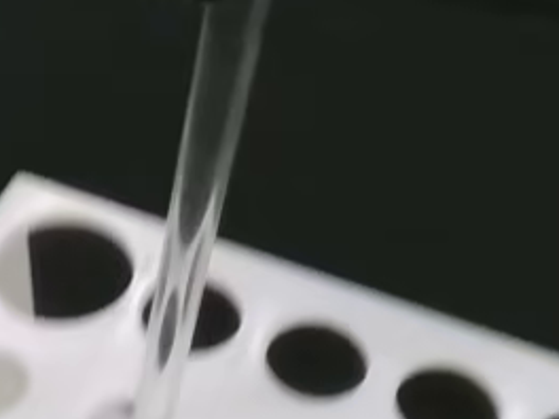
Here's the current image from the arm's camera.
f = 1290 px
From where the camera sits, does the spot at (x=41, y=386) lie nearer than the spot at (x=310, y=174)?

yes

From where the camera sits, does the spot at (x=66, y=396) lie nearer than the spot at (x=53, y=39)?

yes

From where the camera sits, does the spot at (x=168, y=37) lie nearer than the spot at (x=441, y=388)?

no

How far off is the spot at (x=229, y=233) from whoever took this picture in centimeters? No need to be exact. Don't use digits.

forty-one centimetres

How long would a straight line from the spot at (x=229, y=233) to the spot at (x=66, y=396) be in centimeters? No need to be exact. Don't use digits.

fifteen centimetres

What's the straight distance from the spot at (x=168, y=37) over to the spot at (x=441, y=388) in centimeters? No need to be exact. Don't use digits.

twenty-three centimetres

